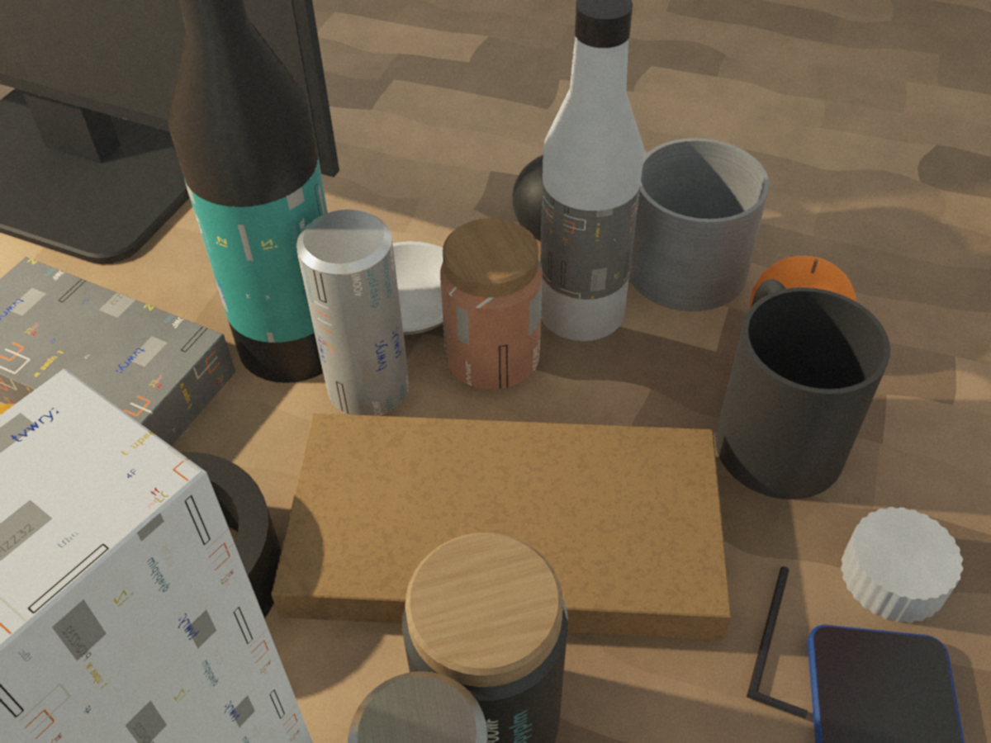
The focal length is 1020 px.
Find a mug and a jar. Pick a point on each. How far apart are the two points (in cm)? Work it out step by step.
Mug: at (789, 418), depth ≈ 55.4 cm
Jar: at (491, 303), depth ≈ 60.2 cm
Difference in the image plane ≈ 17.5 cm
Depth difference = 60.2 - 55.4 = 4.8 cm
Straight-line distance = sqrt(difference in the image plane^2 + depth difference^2) = sqrt(17.5^2 + 4.8^2) = 18.1 cm
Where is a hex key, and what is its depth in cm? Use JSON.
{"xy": [765, 651], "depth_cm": 54.1}
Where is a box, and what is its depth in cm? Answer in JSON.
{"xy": [107, 347], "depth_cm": 64.3}
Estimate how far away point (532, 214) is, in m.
0.717
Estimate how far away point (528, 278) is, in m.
0.602
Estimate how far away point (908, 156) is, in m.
0.820
